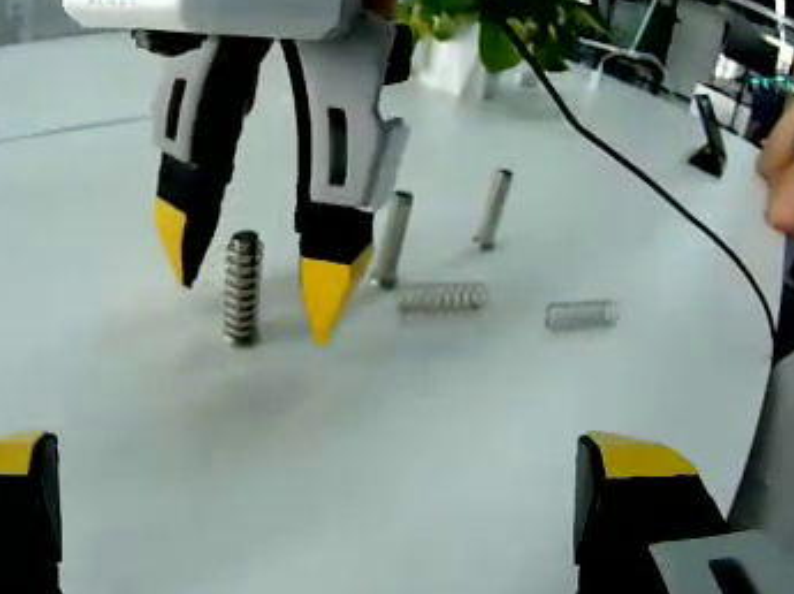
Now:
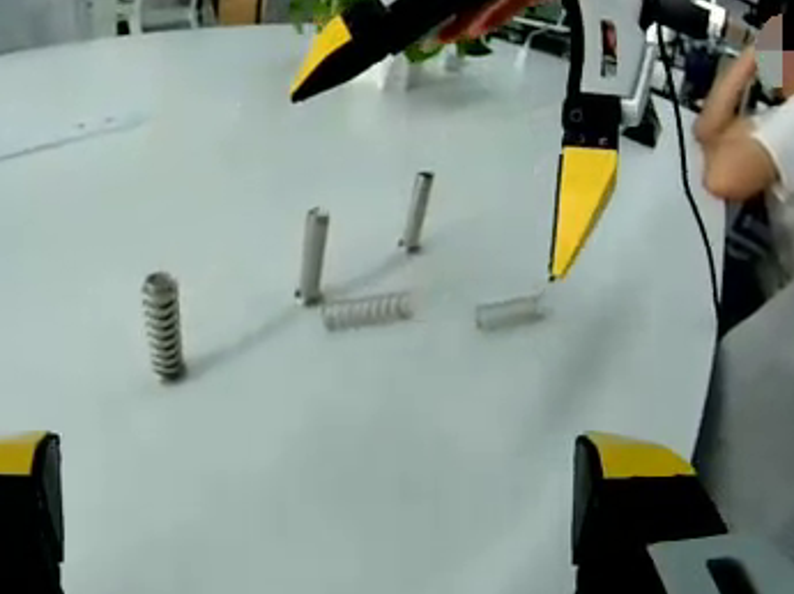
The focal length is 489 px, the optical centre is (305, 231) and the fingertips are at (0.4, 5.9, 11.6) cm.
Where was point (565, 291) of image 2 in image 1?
[632, 299]
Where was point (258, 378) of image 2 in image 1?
[331, 352]
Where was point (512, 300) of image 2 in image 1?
[581, 302]
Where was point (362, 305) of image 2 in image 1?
[437, 291]
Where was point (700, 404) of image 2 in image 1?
[753, 429]
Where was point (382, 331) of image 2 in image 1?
[454, 320]
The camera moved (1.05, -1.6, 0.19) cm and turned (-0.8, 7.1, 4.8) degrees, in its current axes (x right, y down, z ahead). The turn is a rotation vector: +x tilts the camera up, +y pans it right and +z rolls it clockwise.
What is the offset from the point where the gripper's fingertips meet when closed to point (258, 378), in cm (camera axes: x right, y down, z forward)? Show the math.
In image 1: (331, 352)
Lens distortion: too large to triangulate
Depth ≈ 22.8 cm
Right of the camera ≈ -2.2 cm
Down from the camera ≈ 7.1 cm
From the fingertips = (right, down, depth) − fingertips = (-2.2, 7.1, 22.8) − (0.4, 5.9, 11.6) = (-2.6, 1.2, 11.2) cm
Between the fingers? no
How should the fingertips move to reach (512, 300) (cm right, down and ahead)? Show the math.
In image 1: (581, 302)
Lens distortion: large, but it mostly cancels out here
Corrected for the turn = (581, 302) rotated by (0.8, -7.1, -4.8) degrees = (510, 272)
Shift in y = 272 − 300 = -28 px
Pixels from centre = 272 − 231 = 41 px
Depth = (focal length × move down − pixels from centre × move ahead) / shift = (489 × (-1.6) − 41 × 0.19) / (-28) = (-782.4 − 7.79) / (-28) = -790.19 / (-28) = 28.2 cm
Right of the camera ≈ 12.8 cm
Down from the camera ≈ 4.3 cm
From the fingertips = (right, down, depth) − fingertips = (12.8, 4.3, 28.2) − (0.4, 5.9, 11.6) = (12.4, -1.6, 16.6) cm
Between the fingers? no
